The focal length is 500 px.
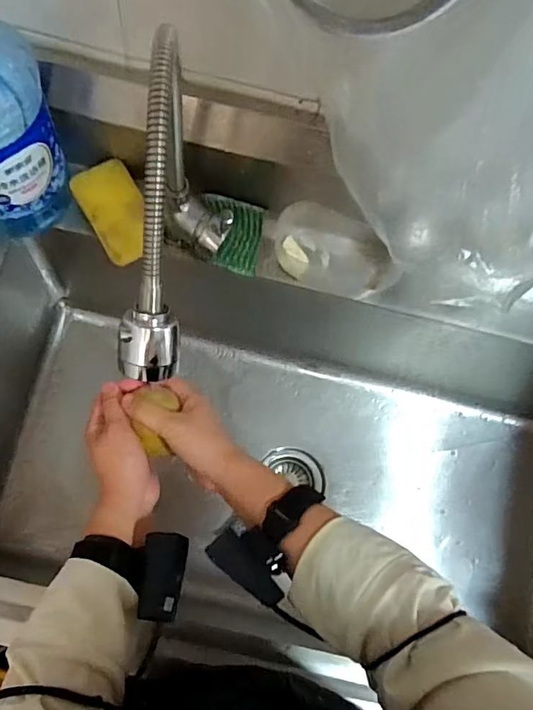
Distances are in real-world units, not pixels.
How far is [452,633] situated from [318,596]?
0.306 ft

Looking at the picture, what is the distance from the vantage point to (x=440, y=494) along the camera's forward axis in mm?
831

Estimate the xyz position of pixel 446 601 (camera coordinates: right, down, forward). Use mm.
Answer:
(121, 174, 331)

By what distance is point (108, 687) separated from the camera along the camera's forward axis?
314 millimetres

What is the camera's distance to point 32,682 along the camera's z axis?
0.284m

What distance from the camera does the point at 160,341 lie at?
386 millimetres

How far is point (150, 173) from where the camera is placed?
1.149 ft

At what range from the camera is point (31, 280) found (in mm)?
685

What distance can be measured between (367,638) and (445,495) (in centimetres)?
54.6

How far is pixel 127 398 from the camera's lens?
1.492 ft

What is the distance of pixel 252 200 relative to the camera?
0.669 m

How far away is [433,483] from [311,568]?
1.754 feet

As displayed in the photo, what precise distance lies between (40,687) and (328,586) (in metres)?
0.215

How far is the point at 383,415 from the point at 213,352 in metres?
0.292

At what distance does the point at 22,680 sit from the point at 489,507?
75.7 cm

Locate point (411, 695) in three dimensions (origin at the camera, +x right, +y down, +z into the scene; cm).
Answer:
(9.2, 22.2, 29.4)

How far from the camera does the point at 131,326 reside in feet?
1.236

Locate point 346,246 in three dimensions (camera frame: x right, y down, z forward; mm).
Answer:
(87, -112, 657)
